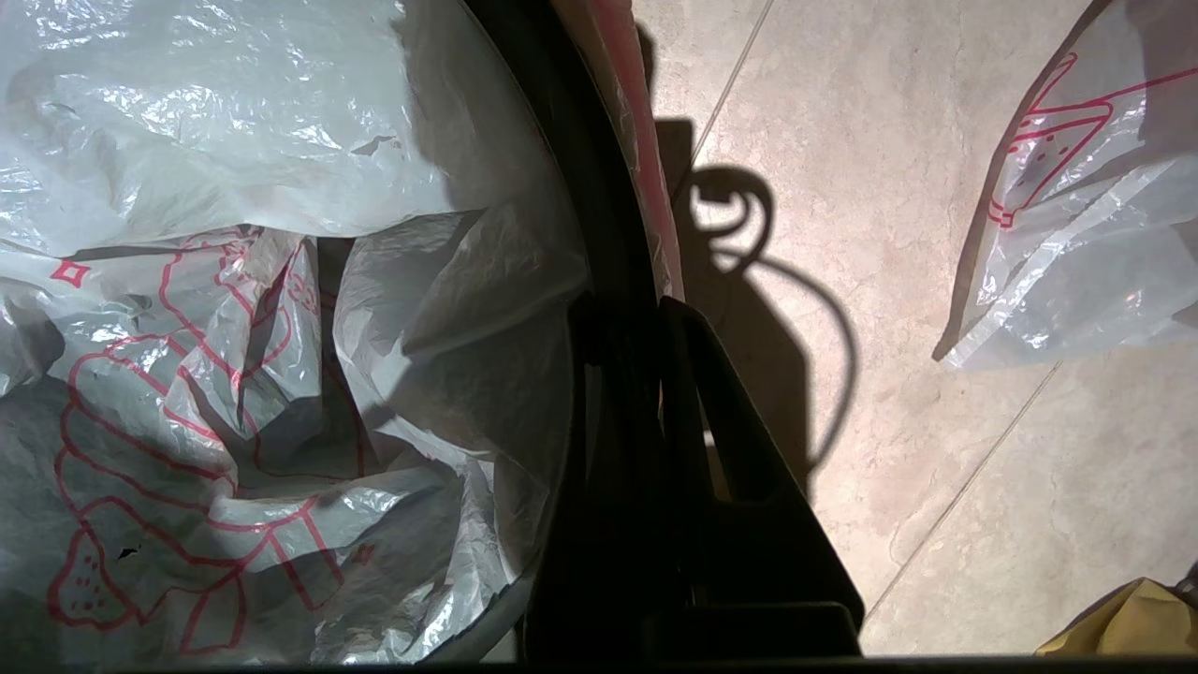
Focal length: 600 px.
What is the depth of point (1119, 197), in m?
0.328
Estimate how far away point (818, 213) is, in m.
0.394
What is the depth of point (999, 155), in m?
0.379
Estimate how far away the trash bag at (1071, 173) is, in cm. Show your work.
Actual size ≈ 18.6 cm
Endpoints: (1071, 45), (1071, 357)
Apparent size = 357 − 45 = 312 px
Distance = focal length × actual size / apparent size = 600 × 18.6 / 312 = 35.8 cm
